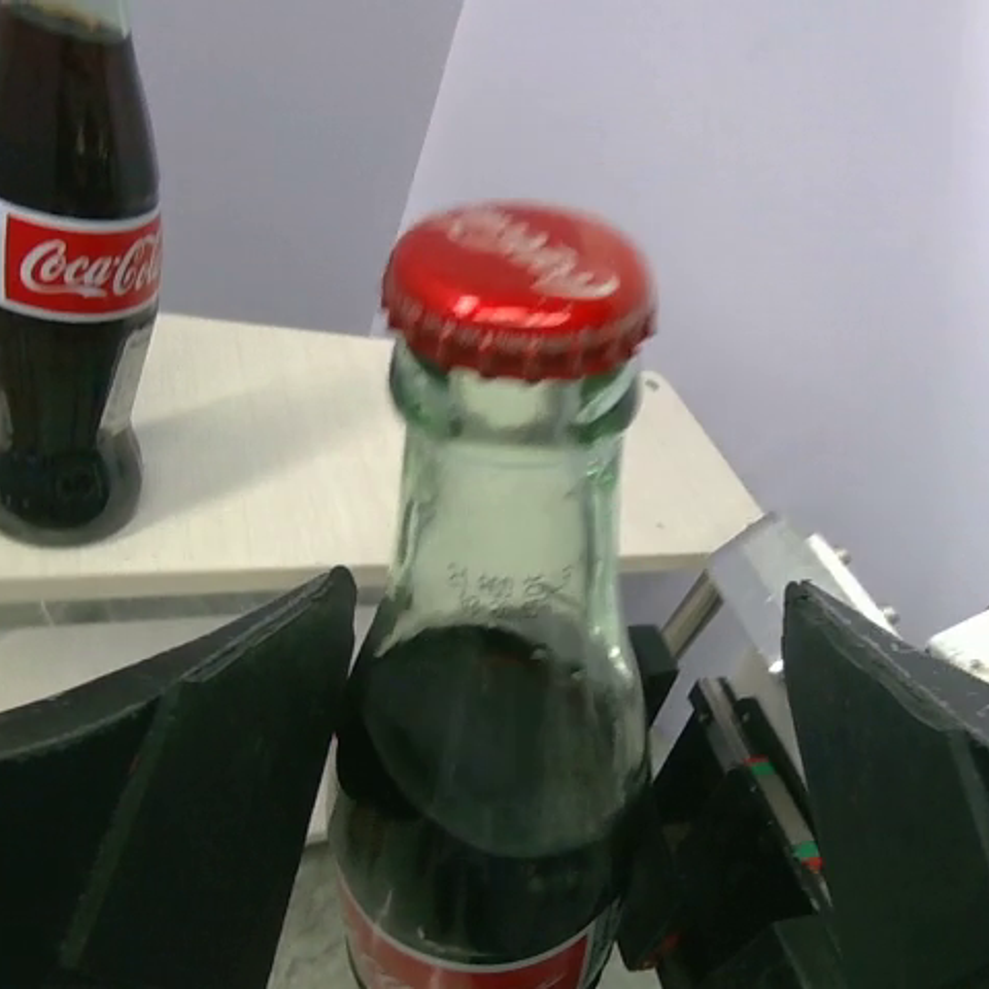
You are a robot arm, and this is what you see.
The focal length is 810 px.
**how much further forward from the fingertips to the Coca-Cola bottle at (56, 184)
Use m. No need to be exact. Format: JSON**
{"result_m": 0.14}

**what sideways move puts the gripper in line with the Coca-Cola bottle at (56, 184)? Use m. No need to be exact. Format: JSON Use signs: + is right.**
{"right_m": -0.16}

